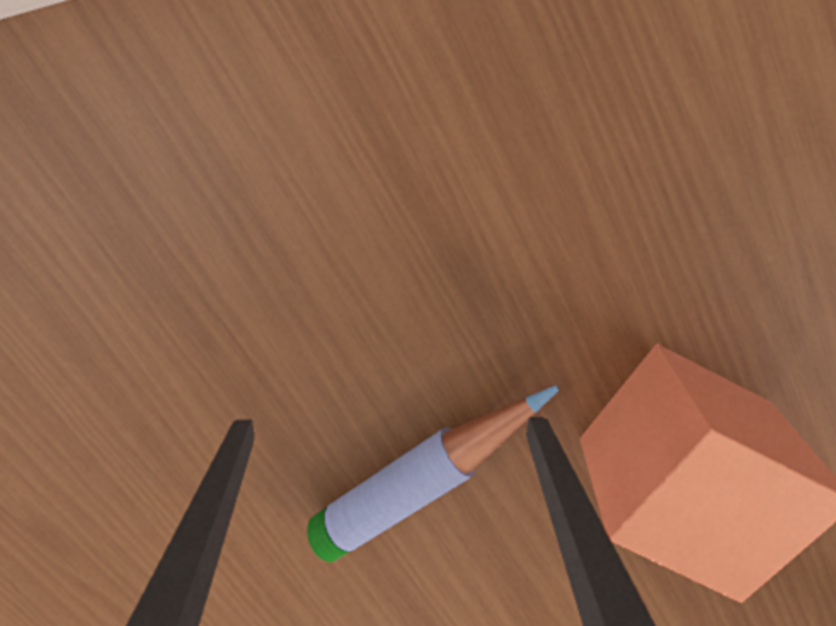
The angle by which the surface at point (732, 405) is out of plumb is 0 deg.
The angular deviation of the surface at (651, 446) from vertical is 0 deg.
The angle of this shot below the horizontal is 63 deg.
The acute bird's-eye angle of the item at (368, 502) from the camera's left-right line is 42 deg.
